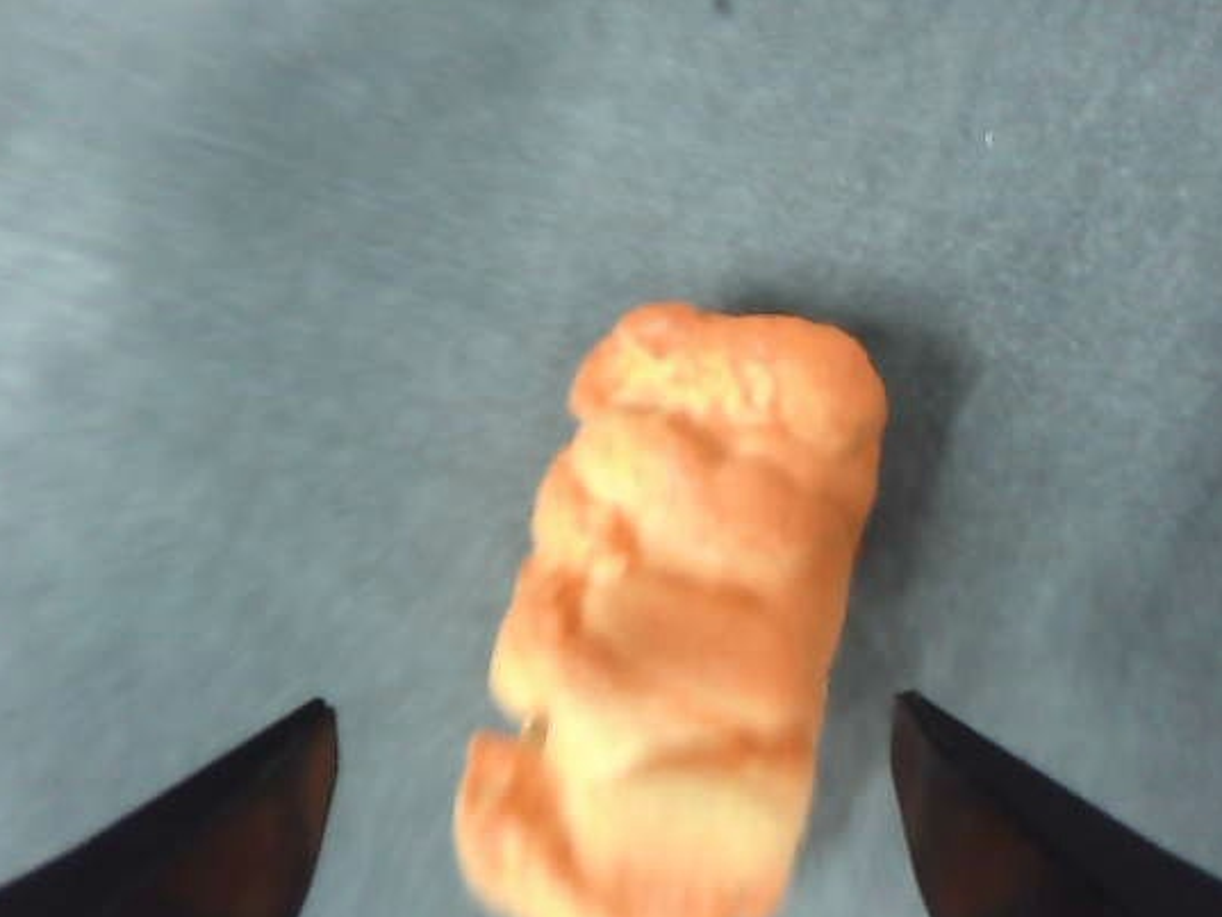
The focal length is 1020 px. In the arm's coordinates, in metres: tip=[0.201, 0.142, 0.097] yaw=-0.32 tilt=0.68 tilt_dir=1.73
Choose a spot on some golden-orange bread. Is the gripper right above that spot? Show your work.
Golden-orange bread: pixel (631, 829)
Where the gripper would land: (705, 728)
Error right in the picture ≈ -0.011 m
Error up in the picture ≈ -0.015 m
Picture right, in the arm's axes = (cos(yaw), sin(yaw)) = (cos(-0.32), sin(-0.32)) = (0.949, -0.315)
Picture up, in the arm's axes = (-sin(yaw), cos(yaw)) = (0.315, 0.949)
Move = error right × picture right + error up × picture up = -0.011 × (0.949, -0.315) + (-0.015) × (0.315, 0.949) = (-0.015, -0.011) m
Target = tip + move = (0.201, 0.142) + (-0.015, -0.011) = (0.186, 0.131) m
Distance to move = √((-0.015)² + (-0.011)²) = 0.019 m
Lined up (within 0.02 m)? 0.019 < 0.02, so yes
